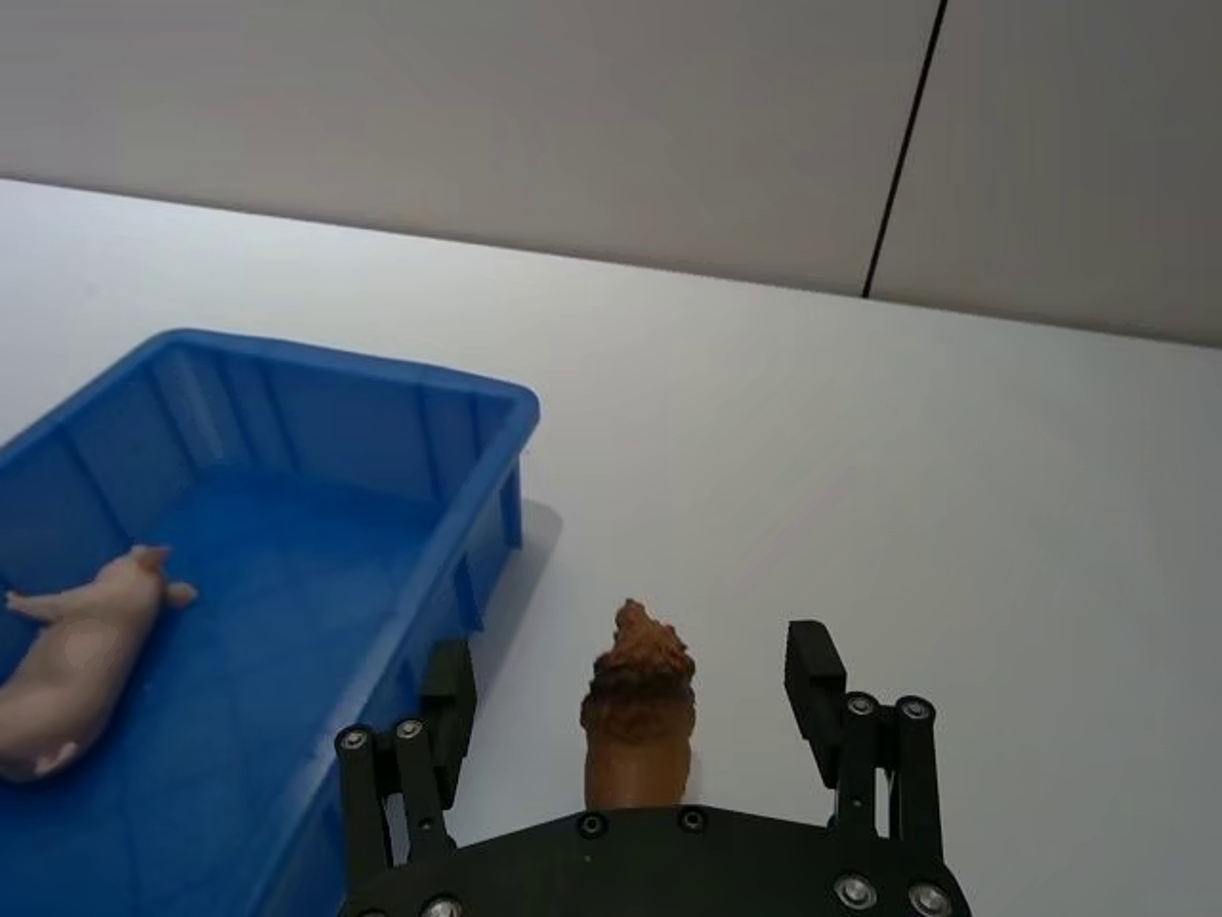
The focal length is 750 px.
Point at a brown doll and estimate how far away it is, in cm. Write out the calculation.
Position in the image: (642, 715)
Endpoints: (581, 704), (695, 704)
Size in the image = 695 - 581 = 114 px
Real size ≈ 3.3 cm
Distance from the camera = focal length · real size / size in the image = 750 · 3.3 / 114 = 21.7 cm
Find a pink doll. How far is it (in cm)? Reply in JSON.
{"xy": [75, 650], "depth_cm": 25.7}
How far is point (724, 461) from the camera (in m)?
0.384
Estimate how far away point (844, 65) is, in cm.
43.3
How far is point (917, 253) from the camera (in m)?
0.495
